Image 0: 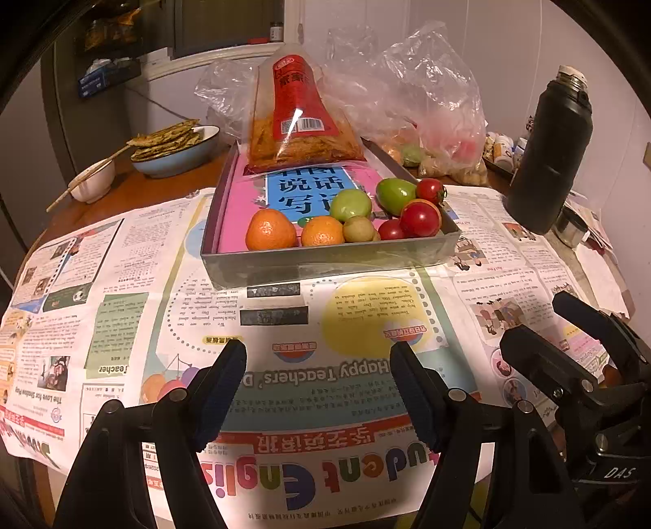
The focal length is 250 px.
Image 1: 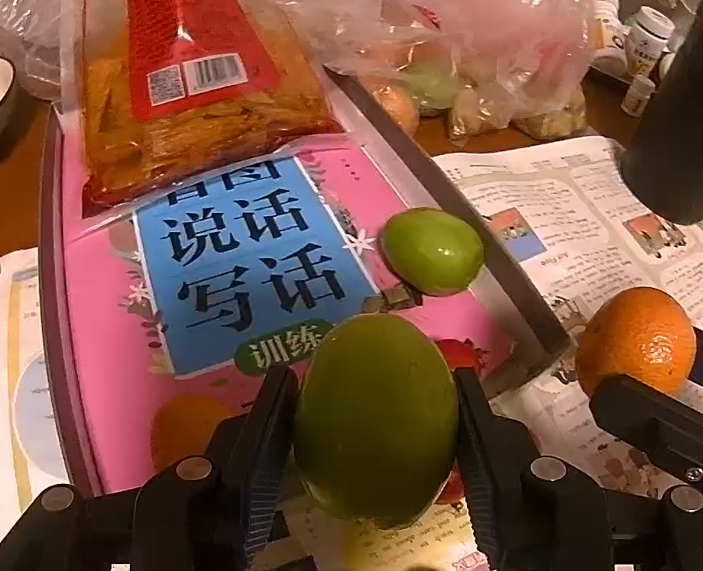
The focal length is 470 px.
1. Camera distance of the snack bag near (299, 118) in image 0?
11.6 in
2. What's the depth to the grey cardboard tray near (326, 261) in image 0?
7.6 in
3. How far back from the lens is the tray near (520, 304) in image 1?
9.2 in
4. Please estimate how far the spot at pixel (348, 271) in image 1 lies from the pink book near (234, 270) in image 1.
2.4 in
